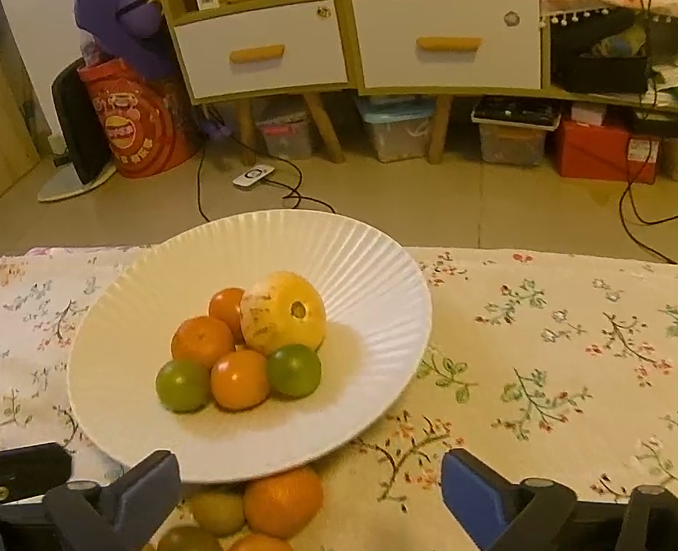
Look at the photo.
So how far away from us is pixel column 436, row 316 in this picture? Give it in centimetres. About 31.5 cm from the camera.
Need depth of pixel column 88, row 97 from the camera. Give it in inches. Looks like 48.5 in.
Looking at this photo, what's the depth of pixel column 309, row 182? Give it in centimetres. Roughly 114.9 cm from the viewpoint.
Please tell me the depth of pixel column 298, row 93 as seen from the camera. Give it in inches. 43.0 in from the camera.
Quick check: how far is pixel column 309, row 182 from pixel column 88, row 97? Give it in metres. 0.675 m or so.
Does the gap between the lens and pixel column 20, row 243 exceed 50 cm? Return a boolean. True
